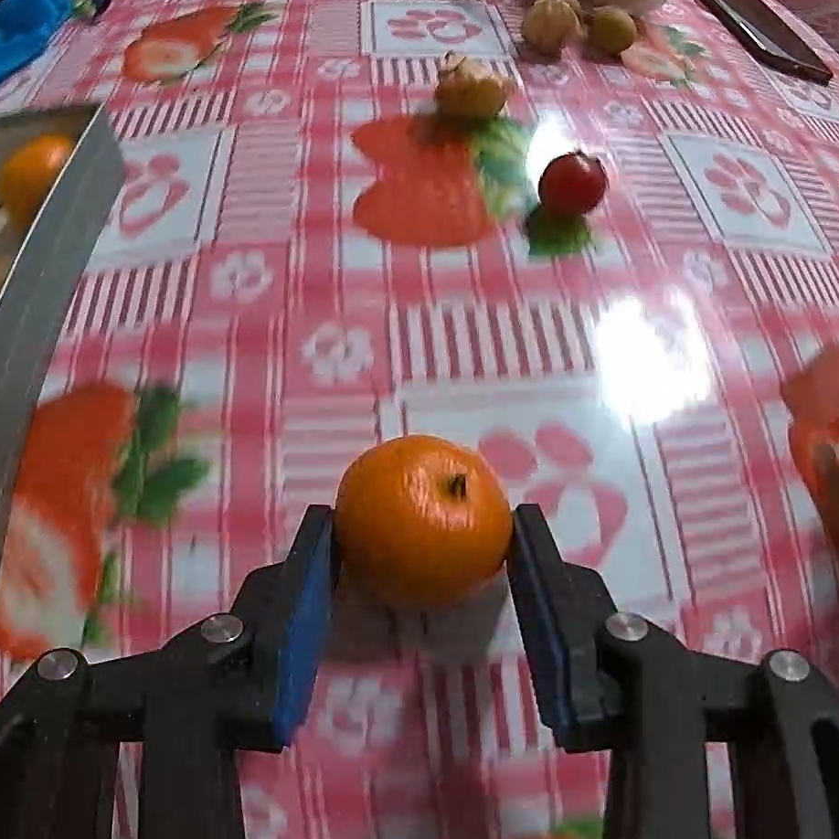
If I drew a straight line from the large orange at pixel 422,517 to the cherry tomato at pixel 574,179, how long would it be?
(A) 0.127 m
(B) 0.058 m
(A)
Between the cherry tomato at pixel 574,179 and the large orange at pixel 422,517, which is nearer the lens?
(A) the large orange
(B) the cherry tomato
(A)
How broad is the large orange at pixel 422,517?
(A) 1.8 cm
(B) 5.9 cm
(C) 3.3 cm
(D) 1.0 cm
(C)
